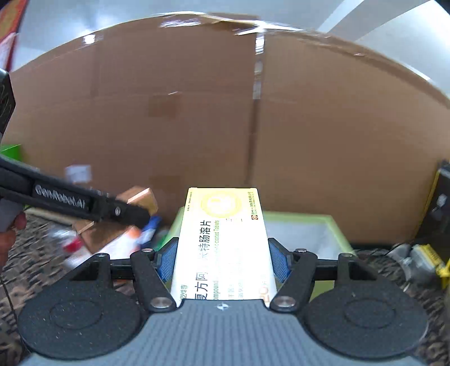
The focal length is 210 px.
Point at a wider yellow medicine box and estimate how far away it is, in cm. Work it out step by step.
Pixel: (222, 214)
Endpoints: (177, 246), (268, 247)
Apparent span = √((268 - 177)² + (247 - 246)²) = 91 px
True span ≈ 4.8 cm
Depth = focal length × true span / apparent span = 210 × 4.8 / 91 = 11.1 cm
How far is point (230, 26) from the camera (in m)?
0.31
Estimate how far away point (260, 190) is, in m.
0.41
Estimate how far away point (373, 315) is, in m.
0.04
